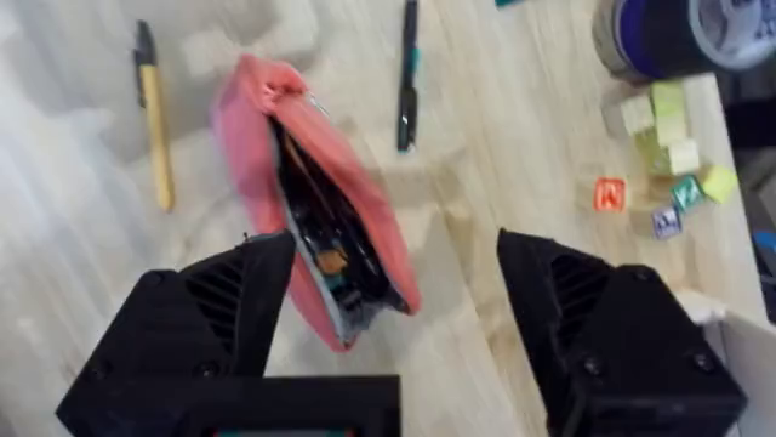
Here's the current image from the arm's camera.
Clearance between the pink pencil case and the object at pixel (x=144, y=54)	35 mm
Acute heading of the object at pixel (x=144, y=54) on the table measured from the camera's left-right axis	87°
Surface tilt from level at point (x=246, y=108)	61°
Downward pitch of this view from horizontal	77°
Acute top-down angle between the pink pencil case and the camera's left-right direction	66°
